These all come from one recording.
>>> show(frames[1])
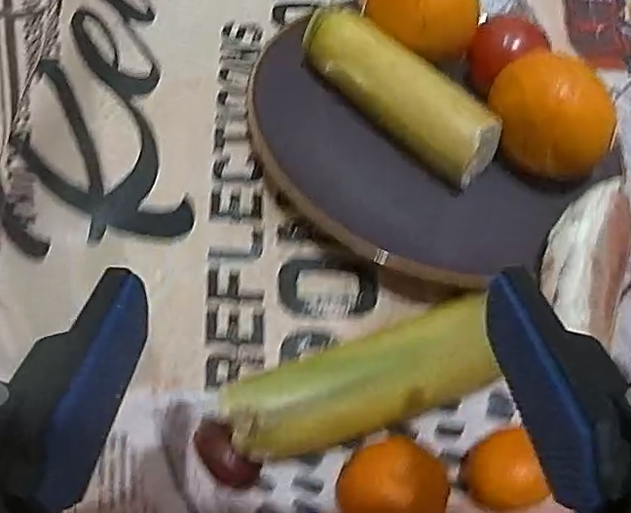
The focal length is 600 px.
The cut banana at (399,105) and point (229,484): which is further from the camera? The cut banana at (399,105)
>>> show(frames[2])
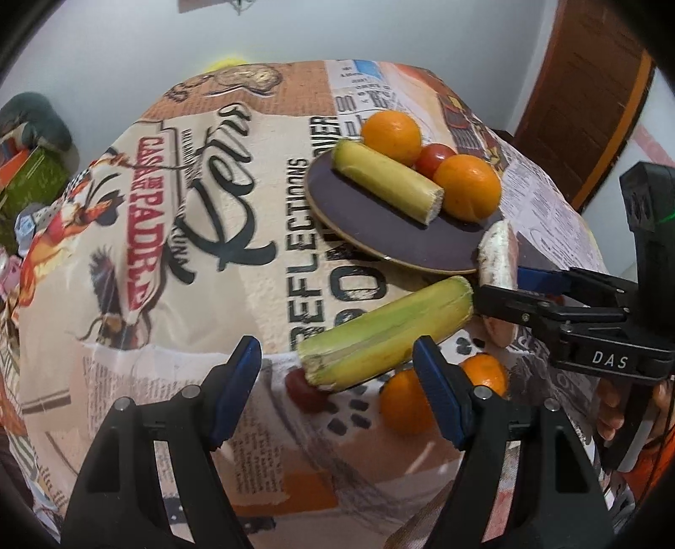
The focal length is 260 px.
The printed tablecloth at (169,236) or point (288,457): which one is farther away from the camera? The printed tablecloth at (169,236)
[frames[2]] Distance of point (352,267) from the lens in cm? 18.7 centimetres
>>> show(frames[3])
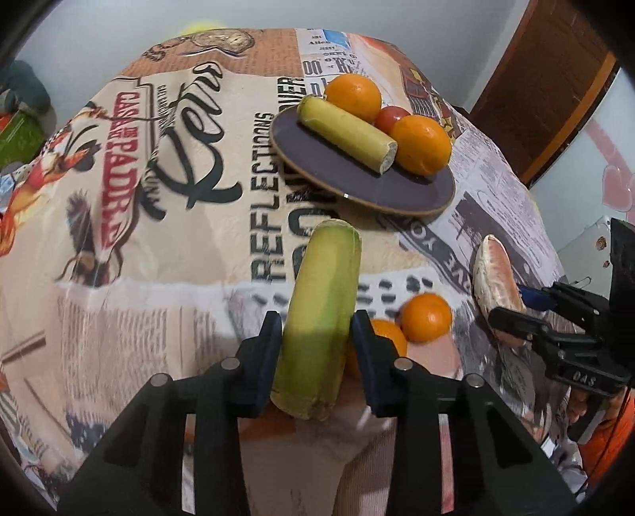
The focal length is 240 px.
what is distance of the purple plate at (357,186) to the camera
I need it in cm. 19.7 centimetres
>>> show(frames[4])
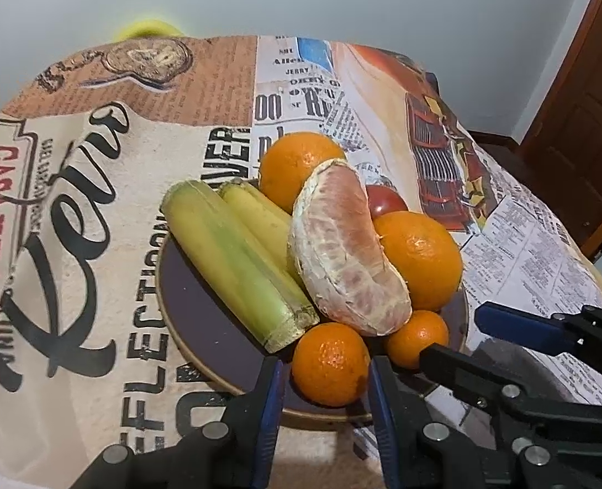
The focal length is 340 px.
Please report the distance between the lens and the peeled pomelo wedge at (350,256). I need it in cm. 15.6 centimetres
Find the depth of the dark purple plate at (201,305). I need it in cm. 17.2 centimetres
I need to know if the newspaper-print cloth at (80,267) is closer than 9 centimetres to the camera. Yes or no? No
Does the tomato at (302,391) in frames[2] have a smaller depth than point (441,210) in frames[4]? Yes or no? Yes
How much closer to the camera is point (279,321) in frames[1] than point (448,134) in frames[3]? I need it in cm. 6.8 centimetres
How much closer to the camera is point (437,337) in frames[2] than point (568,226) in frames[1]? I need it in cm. 9.1 centimetres
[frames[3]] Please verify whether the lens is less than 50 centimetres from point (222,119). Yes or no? Yes
